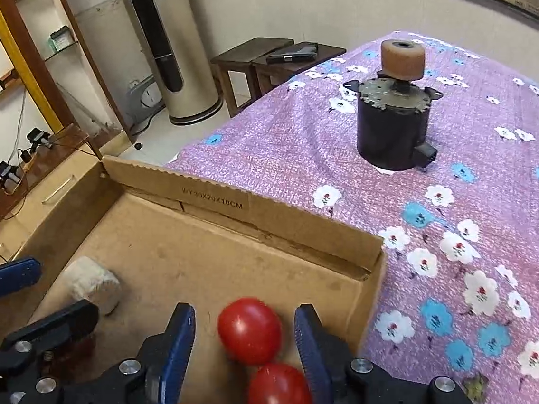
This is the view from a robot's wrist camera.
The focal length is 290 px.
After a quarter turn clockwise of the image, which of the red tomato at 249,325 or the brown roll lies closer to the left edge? the red tomato
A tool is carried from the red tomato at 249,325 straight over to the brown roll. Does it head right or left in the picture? right
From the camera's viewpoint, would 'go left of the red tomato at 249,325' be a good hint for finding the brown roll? no
